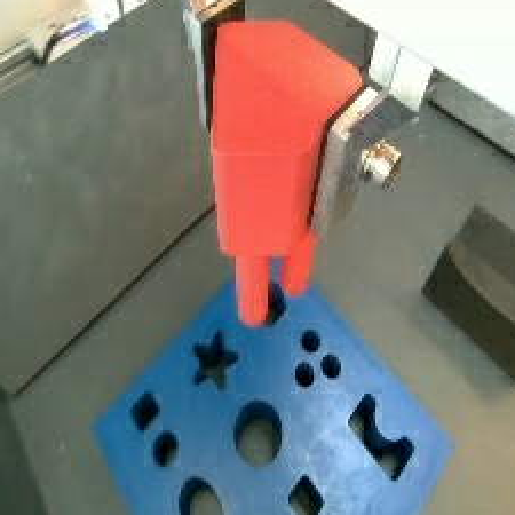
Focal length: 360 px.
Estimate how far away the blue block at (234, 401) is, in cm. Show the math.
True size: about 27.9 cm
Edge pixels: (115, 401), (415, 401)
Size in pixels = 415 - 115 = 300 px
Depth = focal length * true size / size in pixels = 360 * 27.9 / 300 = 33.5 cm
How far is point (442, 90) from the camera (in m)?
0.565
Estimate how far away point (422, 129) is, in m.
0.554
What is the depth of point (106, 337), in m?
0.423
